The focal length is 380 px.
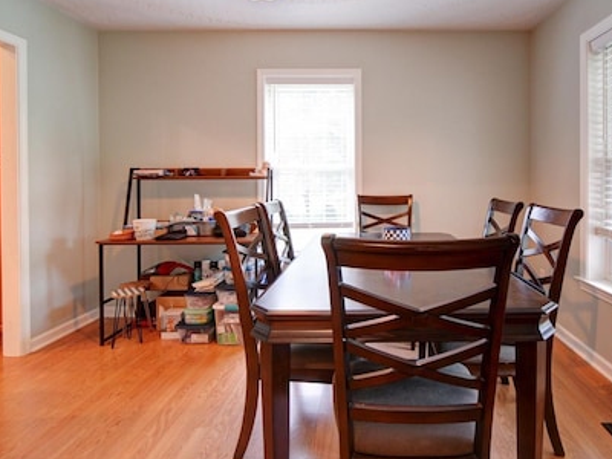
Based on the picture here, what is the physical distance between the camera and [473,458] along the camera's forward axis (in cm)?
107

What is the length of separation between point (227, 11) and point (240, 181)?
55.1 inches

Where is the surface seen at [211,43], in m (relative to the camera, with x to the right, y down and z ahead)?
(-0.81, -1.67, 3.35)

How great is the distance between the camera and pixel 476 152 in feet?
10.3

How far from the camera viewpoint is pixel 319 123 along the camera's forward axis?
3.37m

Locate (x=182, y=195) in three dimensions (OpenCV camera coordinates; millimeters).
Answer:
(-1056, -346, 3605)

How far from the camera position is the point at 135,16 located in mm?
3107

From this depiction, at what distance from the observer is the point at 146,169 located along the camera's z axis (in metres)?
3.57

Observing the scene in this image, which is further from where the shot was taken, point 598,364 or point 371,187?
point 371,187

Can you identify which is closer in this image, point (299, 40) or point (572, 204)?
point (572, 204)

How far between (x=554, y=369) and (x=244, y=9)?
335 centimetres

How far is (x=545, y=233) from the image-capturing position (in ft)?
9.51

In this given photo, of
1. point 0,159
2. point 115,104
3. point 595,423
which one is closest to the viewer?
point 595,423

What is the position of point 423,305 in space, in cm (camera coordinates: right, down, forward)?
(38, 23, 120)

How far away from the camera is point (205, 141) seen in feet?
11.5

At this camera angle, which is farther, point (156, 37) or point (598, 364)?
point (156, 37)

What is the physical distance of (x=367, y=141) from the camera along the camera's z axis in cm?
328

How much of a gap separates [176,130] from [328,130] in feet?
4.41

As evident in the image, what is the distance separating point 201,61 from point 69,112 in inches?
43.4

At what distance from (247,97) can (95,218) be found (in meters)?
1.72

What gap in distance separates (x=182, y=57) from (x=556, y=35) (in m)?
3.13

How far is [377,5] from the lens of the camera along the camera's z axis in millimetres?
2620

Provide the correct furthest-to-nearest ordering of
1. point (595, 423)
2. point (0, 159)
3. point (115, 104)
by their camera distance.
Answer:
point (115, 104) > point (0, 159) > point (595, 423)
